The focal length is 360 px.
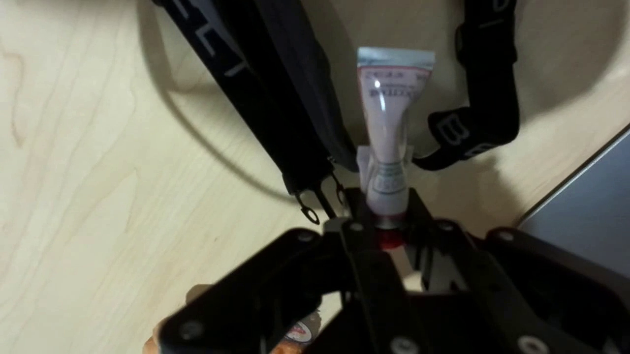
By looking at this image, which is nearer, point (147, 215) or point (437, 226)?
point (437, 226)

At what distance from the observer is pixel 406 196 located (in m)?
0.151

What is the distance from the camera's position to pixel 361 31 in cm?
20.1

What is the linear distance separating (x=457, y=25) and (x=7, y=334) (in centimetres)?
41.2

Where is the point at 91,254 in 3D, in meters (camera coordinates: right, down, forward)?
(-0.166, 0.056, 0.265)

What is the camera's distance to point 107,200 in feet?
0.793

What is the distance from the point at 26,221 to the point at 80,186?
0.165 ft

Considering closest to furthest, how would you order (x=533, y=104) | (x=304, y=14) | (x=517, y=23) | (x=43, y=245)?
(x=304, y=14) < (x=517, y=23) < (x=533, y=104) < (x=43, y=245)

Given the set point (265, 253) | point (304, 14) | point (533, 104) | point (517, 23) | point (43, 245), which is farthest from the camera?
point (43, 245)

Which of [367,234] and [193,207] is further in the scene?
[193,207]

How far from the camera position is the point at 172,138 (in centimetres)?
22.3

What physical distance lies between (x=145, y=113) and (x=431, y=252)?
17.7cm

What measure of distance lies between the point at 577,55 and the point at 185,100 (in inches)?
9.37

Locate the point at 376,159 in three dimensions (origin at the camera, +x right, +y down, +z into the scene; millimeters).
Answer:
(23, -8, 144)

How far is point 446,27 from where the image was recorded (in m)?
0.204

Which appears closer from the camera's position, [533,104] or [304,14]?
[304,14]

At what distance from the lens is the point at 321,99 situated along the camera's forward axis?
0.605 feet

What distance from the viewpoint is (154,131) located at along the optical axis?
0.220 meters

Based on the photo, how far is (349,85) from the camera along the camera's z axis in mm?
217

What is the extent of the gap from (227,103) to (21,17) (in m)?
0.106

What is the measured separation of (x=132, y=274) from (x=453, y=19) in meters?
0.285

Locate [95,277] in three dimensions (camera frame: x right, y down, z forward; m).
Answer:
(-0.170, 0.076, 0.277)

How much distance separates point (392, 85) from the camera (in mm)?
131
